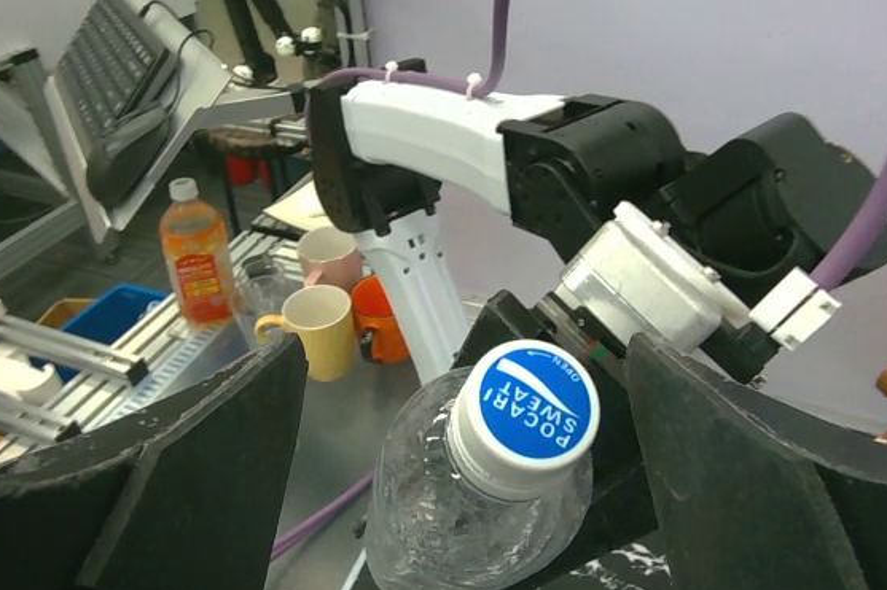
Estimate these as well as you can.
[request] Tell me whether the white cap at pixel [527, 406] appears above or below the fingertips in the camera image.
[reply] below
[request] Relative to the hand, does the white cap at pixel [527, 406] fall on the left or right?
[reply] right
